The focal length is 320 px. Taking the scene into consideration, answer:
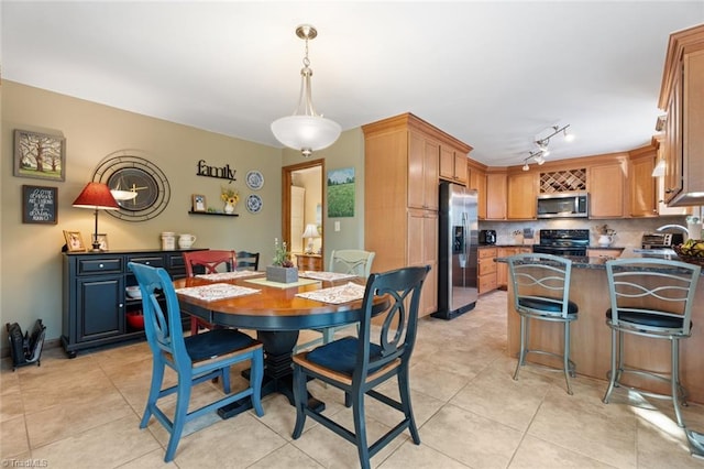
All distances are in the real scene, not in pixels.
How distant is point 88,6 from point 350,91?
6.20 feet

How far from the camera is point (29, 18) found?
2021mm

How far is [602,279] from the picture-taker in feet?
8.30

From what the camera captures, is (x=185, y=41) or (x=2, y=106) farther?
(x=2, y=106)

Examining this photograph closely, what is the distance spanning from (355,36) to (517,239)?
573 centimetres

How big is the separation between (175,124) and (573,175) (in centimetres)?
631

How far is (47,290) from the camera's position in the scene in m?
3.03

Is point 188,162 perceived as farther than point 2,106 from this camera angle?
Yes

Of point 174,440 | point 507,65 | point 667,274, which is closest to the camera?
point 174,440

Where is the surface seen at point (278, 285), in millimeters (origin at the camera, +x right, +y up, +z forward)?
(-482, -337, 2125)

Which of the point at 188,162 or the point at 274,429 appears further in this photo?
the point at 188,162

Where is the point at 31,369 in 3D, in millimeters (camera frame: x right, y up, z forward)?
(-2601, -1093, 2617)

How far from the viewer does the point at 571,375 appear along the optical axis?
8.42 feet

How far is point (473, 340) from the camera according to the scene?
339 centimetres

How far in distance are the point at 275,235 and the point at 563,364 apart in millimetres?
3798

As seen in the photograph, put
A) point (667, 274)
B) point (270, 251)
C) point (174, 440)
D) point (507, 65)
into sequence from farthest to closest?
1. point (270, 251)
2. point (507, 65)
3. point (667, 274)
4. point (174, 440)

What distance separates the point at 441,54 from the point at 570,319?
2134 millimetres

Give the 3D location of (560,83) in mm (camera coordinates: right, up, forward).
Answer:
(1813, 1316, 2807)

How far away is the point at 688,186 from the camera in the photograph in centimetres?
202

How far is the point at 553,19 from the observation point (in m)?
2.00

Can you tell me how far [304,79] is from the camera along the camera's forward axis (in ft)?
8.87

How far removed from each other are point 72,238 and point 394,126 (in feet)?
11.2

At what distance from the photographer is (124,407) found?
6.75 ft
